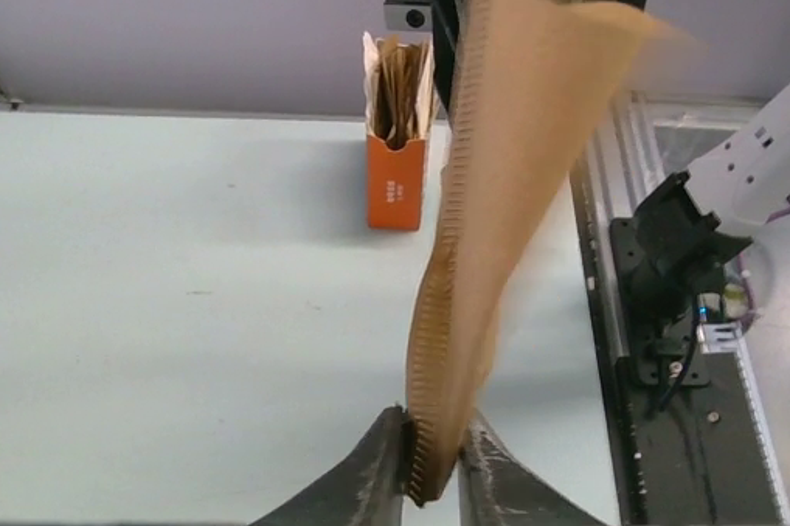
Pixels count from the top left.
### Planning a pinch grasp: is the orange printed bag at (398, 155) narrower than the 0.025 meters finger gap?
no

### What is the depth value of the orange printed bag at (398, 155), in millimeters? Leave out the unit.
545

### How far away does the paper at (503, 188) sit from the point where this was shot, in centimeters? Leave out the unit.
12.7

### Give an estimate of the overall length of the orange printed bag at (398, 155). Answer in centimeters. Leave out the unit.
17.7

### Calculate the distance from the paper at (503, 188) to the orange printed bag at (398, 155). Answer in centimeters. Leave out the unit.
44.4

